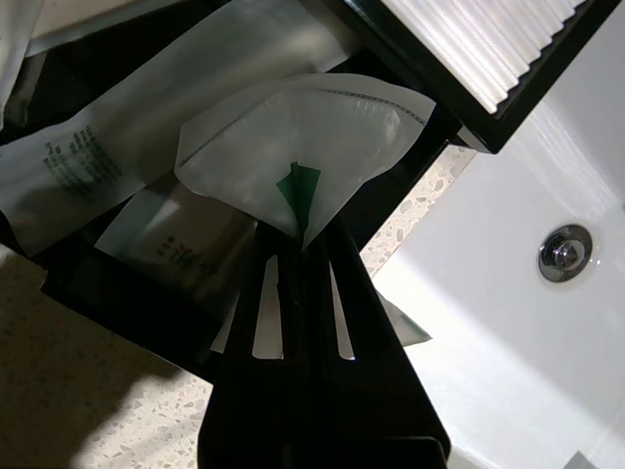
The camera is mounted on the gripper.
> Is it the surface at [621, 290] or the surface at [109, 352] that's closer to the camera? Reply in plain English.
I'd say the surface at [109, 352].
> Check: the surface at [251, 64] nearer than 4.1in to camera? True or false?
False
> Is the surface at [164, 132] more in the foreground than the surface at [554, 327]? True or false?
True
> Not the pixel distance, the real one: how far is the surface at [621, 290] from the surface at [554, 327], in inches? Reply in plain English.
Roughly 2.9in in a straight line.
